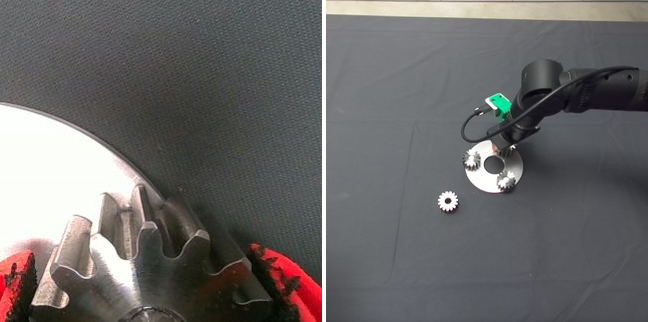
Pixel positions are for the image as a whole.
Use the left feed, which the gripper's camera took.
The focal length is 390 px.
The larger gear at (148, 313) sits 0.078 m from the camera.
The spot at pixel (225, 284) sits 0.077 m from the camera.
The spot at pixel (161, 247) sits 0.074 m from the camera.
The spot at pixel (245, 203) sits 0.114 m from the camera.
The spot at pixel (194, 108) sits 0.106 m from the camera.
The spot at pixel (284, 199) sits 0.115 m from the camera.
